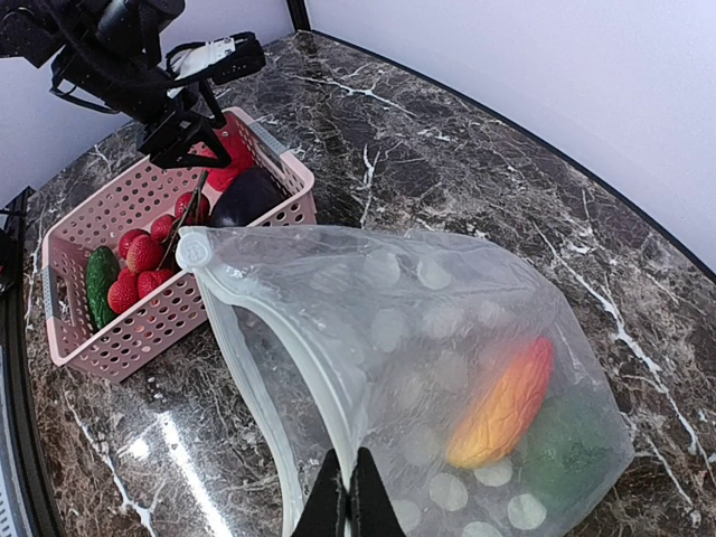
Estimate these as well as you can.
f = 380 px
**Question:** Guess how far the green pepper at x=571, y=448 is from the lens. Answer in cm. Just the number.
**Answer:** 24.1

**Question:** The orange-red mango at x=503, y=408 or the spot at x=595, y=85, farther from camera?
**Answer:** spot at x=595, y=85

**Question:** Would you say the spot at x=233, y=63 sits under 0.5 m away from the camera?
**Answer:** yes

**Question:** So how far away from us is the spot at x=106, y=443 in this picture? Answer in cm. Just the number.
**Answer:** 30.3

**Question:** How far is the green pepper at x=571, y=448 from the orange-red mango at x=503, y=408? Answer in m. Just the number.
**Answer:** 0.085

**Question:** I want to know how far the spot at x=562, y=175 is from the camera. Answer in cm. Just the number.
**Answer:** 39.4

